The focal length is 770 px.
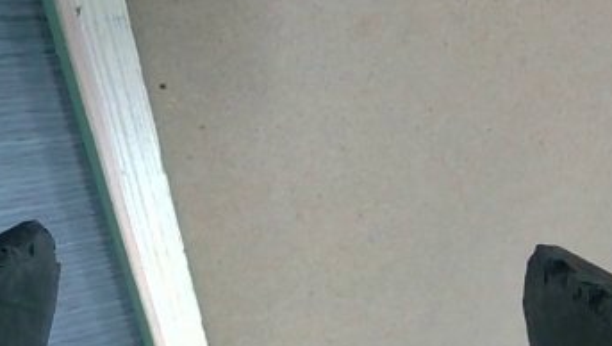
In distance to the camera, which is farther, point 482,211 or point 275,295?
point 482,211

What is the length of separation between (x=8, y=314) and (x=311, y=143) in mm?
116

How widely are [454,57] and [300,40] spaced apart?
0.185 ft

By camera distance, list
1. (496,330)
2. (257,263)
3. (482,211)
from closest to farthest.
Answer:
(257,263) < (482,211) < (496,330)

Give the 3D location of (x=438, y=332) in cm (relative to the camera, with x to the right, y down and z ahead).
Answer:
(5.0, 6.0, 29.2)

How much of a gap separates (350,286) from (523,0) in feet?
0.355

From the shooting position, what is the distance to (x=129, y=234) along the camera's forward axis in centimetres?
19.8

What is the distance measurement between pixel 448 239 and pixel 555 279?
0.141 m

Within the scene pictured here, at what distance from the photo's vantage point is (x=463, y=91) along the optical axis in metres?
0.247

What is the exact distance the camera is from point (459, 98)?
24.7 cm

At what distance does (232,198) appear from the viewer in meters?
0.218

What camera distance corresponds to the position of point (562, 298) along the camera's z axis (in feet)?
0.425

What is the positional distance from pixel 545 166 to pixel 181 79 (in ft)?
0.493

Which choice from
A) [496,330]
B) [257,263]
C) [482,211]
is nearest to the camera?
[257,263]

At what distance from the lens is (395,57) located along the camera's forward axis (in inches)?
8.90

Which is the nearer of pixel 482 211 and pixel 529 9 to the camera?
pixel 529 9

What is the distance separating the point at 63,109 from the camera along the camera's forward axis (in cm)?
19.6

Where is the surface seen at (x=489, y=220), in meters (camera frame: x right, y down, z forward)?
(0.067, 0.017, 0.280)

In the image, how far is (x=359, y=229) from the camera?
249 millimetres

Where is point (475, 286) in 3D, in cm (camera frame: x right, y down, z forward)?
(6.4, 4.3, 29.2)

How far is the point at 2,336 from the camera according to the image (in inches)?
4.76

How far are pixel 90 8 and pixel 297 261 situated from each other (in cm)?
10.6

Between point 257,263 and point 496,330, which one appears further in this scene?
point 496,330
